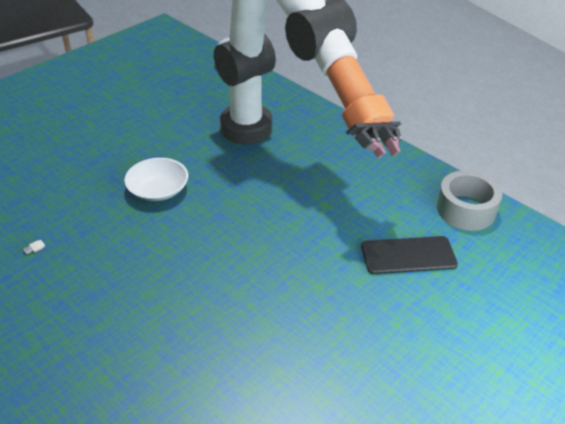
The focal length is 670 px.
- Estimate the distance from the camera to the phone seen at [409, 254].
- 1090 millimeters
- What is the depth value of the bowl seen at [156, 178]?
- 1227 millimeters
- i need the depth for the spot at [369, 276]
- 1064 millimeters
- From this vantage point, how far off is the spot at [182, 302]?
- 1020 millimeters
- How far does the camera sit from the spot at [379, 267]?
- 1069 millimeters
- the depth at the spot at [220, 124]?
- 1331 millimeters
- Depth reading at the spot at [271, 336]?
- 976 millimeters
